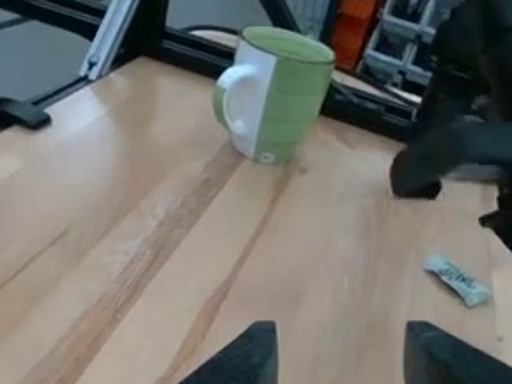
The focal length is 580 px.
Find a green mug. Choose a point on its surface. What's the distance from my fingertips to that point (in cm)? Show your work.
Where the fingertips would meet: at (339, 344), depth ~ 10.9 cm
Green mug: at (270, 94), depth ~ 48.0 cm
Forward = object depth - fingertip depth = 48.0 - 10.9 = 37.1 cm
Right of the fingertips ~ -2.1 cm
Down from the fingertips ~ -14.6 cm
Total distance = sqrt(forward**2 + right**2 + down**2) = sqrt(37.1**2 + (-2.1)**2 + (-14.6)**2) = 39.9 cm
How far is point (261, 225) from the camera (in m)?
0.447
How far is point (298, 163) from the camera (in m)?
0.549
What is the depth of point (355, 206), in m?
0.508
